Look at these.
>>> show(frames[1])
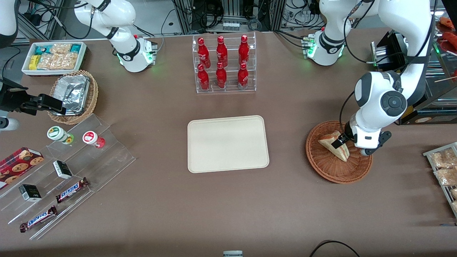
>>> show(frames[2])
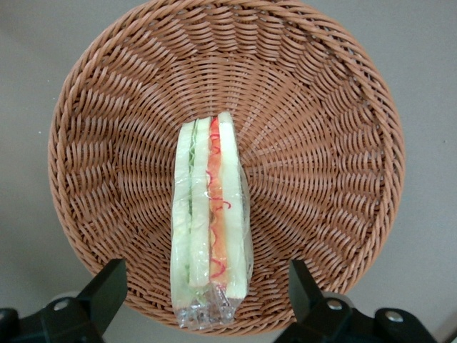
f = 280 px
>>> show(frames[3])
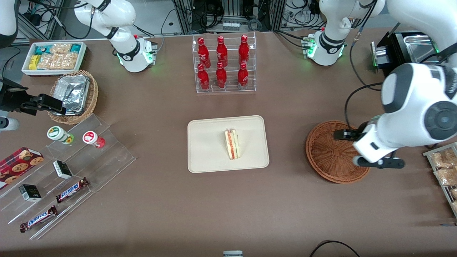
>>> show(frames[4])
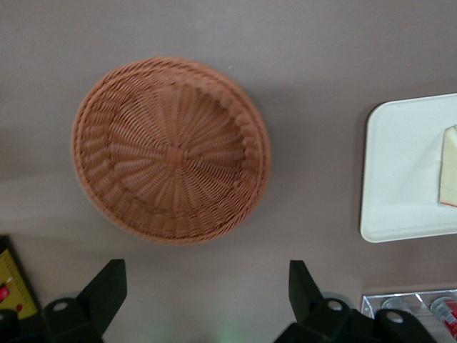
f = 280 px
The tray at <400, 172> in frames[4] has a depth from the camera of 0.480m.
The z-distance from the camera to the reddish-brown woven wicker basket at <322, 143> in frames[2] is 0.256m.
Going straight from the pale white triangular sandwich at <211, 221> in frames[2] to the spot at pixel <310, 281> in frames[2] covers 0.083m.
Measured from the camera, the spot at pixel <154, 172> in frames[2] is 0.267m away.
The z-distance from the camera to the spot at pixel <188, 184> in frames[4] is 0.470m.
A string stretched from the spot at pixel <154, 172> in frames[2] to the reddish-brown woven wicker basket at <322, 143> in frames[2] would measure 0.162m.
